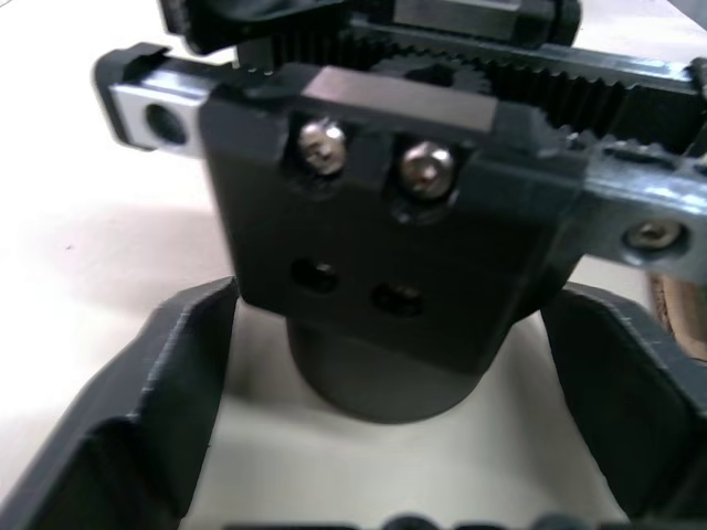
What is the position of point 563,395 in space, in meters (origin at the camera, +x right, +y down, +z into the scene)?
(0.042, 0.027, 0.087)

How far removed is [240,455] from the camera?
8.1 cm

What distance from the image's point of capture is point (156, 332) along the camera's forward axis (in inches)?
2.61

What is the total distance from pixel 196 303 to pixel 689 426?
0.242ft

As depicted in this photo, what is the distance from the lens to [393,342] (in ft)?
0.184

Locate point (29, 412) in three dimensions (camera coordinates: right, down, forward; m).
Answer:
(-0.063, 0.029, 0.084)

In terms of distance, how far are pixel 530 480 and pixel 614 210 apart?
0.178ft

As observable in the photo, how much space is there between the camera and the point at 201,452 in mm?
71

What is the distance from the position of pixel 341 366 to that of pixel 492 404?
0.037 meters

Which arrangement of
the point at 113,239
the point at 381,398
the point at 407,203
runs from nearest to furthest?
the point at 407,203 < the point at 381,398 < the point at 113,239

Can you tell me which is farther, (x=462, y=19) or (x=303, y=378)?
(x=303, y=378)

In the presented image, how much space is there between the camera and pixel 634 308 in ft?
0.236

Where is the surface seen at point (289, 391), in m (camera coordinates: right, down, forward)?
(-0.013, 0.027, 0.091)

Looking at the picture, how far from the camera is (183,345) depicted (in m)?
0.066

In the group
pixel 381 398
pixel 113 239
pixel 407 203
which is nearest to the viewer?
pixel 407 203

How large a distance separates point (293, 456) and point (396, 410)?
0.070 feet

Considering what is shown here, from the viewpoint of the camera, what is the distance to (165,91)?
5.8 centimetres

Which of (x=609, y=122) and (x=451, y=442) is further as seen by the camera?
(x=451, y=442)

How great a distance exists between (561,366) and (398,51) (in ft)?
0.218

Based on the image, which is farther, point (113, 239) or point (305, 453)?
point (113, 239)

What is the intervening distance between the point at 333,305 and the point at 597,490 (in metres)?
0.063

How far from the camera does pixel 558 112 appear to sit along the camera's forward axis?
0.062 meters

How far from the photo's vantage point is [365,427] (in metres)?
0.086
